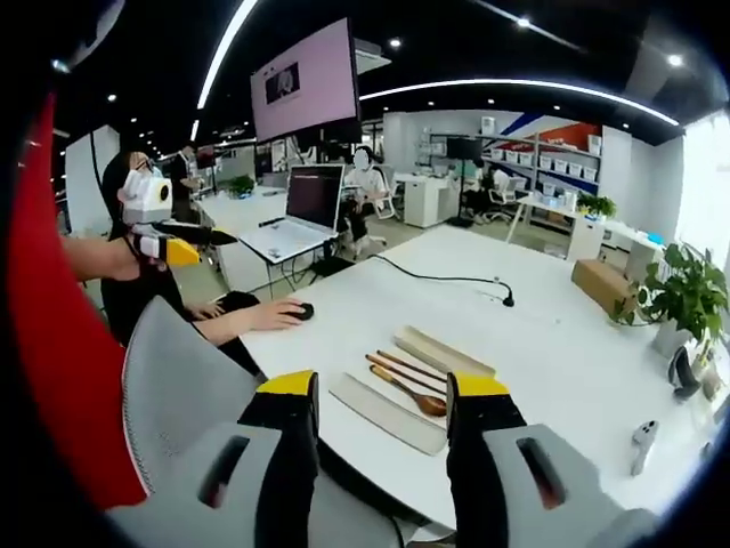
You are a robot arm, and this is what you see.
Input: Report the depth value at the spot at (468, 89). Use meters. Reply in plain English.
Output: Seen from the camera, the spot at (468, 89) lies at a depth of 3.698 m.
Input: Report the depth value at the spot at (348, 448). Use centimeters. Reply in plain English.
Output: The distance between the lens and the spot at (348, 448) is 30.4 cm.
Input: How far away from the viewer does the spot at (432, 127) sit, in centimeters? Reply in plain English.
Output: The camera is separated from the spot at (432, 127) by 478.1 cm.
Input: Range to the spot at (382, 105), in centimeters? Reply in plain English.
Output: The estimated depth of the spot at (382, 105) from the camera is 493.3 cm.
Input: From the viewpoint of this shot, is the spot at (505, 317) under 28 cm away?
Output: No.
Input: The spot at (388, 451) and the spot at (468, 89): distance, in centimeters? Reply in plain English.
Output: The spot at (468, 89) lies at a distance from the spot at (388, 451) of about 553.3 cm.
